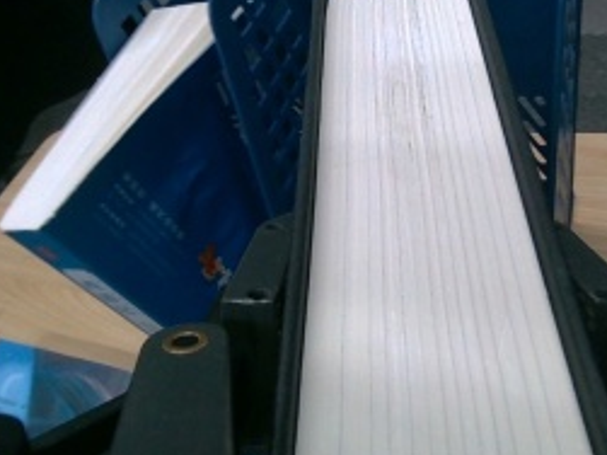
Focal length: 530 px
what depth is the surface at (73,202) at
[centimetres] 25.0 centimetres or so.
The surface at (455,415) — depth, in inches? It's roughly 2.5 inches from the lens.
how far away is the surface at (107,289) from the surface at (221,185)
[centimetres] 9.1 centimetres or so.
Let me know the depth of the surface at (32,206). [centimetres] The camera is 25.1 centimetres from the surface at (32,206).
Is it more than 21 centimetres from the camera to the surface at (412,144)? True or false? false
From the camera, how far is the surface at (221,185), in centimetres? Estimated at 33.2 centimetres.
